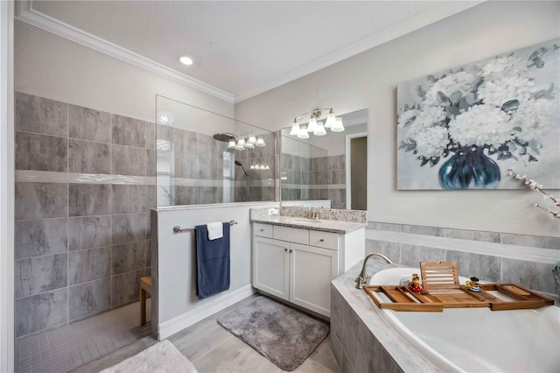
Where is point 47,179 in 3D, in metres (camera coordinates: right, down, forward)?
(-1.98, -0.06, 1.87)

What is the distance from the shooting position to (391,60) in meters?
2.02

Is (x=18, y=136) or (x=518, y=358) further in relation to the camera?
(x=18, y=136)

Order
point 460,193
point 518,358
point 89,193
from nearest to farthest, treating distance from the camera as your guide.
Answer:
point 518,358, point 460,193, point 89,193

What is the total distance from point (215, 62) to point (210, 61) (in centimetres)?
6

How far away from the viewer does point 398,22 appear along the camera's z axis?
75.2 inches

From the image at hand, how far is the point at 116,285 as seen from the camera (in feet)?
7.38

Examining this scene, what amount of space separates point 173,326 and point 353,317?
58.5 inches

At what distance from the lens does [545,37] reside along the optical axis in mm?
1437

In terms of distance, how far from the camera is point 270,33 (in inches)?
81.4

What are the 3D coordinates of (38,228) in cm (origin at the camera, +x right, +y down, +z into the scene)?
(-201, 35, 183)

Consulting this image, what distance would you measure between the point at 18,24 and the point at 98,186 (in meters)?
1.39

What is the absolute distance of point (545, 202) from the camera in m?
1.42

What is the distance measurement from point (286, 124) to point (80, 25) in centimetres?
216

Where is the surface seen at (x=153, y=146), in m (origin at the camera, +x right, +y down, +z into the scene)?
(-1.47, -0.46, 2.55)

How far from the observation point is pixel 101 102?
7.17ft

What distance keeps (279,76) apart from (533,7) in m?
2.20

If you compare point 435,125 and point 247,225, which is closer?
point 435,125

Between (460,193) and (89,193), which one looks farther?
(89,193)

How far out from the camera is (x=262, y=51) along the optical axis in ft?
7.64

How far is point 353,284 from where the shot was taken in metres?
1.60

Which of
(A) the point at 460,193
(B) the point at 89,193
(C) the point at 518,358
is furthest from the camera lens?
(B) the point at 89,193

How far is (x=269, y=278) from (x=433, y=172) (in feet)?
6.03
